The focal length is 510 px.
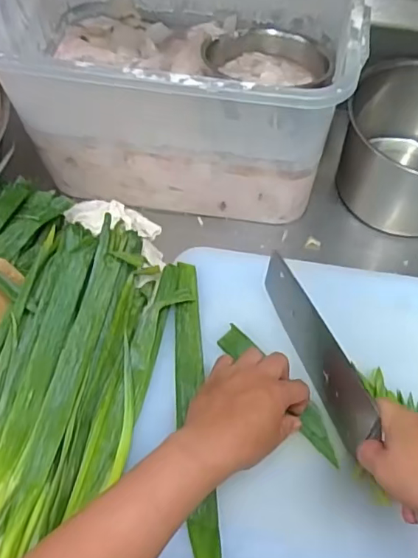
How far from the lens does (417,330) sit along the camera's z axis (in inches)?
21.67

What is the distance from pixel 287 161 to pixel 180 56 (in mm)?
235

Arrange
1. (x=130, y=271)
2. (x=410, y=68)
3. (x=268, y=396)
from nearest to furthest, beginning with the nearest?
(x=268, y=396)
(x=130, y=271)
(x=410, y=68)

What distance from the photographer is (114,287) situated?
539mm

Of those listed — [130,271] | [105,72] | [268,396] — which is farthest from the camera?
[130,271]

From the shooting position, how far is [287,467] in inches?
18.54

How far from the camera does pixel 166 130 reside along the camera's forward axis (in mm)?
571

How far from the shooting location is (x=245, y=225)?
0.680 meters

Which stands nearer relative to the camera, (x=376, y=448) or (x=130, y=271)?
(x=376, y=448)

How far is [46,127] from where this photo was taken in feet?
1.965

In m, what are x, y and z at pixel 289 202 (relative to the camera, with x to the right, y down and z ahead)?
(0.100, -0.094, 0.639)

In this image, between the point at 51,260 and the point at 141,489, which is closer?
the point at 141,489

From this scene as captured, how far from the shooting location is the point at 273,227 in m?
0.676

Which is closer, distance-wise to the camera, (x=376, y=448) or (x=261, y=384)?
(x=376, y=448)

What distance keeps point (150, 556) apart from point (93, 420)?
0.553ft

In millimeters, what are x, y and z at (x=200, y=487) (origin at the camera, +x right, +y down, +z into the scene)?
(-7, 158, 380)

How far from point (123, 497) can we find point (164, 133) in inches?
14.87

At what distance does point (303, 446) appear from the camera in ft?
1.582

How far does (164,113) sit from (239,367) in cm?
27.2

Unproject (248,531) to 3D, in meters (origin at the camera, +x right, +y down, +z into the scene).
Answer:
(0.035, 0.227, 0.444)

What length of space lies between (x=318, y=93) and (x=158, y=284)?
0.843 ft

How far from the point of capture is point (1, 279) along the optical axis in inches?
20.97

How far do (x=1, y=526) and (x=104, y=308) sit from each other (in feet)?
0.696
